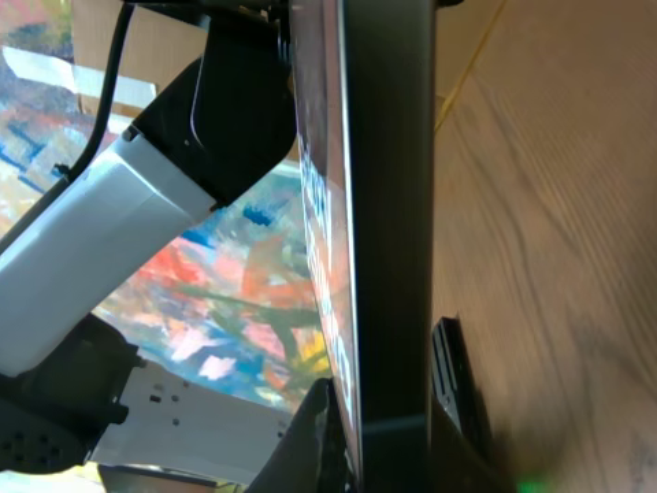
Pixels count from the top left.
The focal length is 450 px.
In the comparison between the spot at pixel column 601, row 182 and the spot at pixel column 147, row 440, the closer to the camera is the spot at pixel column 147, row 440.
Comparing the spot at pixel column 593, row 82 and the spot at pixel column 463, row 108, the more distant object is the spot at pixel column 463, row 108.
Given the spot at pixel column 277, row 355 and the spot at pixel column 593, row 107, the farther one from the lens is the spot at pixel column 277, row 355.
